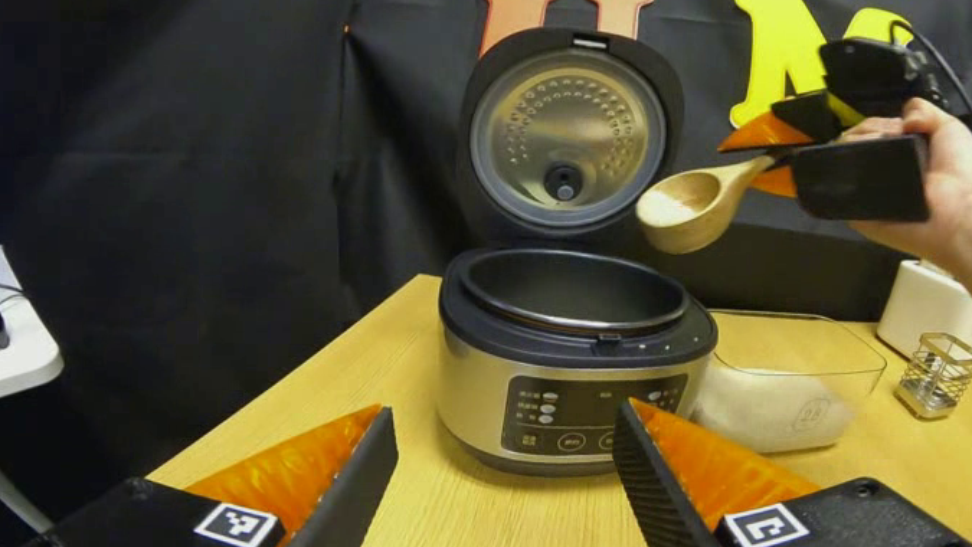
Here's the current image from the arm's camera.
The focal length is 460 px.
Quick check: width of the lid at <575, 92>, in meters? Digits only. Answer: 0.188
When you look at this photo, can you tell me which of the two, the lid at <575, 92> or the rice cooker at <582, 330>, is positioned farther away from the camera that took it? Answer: lid
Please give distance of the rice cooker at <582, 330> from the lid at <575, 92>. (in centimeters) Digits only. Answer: 23.3
